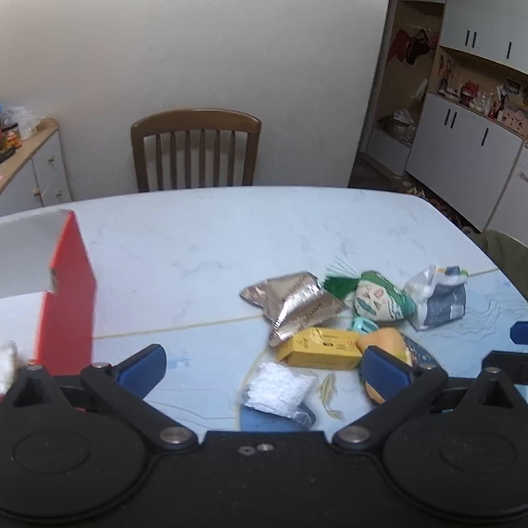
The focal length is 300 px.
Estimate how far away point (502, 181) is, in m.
1.547
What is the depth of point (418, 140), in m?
2.216
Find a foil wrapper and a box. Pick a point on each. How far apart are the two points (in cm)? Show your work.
Foil wrapper: at (296, 303), depth ≈ 30.5 cm
Box: at (330, 349), depth ≈ 28.0 cm
Difference across the image ≈ 5.2 cm
Depth difference = 30.5 − 28.0 = 2.5 cm
Straight-line distance = √(difference across the image² + depth difference²) = √(5.2² + 2.5²) = 5.8 cm
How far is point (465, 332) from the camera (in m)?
0.352
